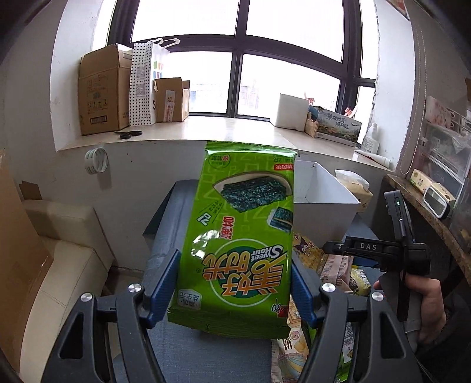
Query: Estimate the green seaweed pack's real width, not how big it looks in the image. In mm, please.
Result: 66 mm
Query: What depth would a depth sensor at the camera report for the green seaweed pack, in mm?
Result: 110 mm
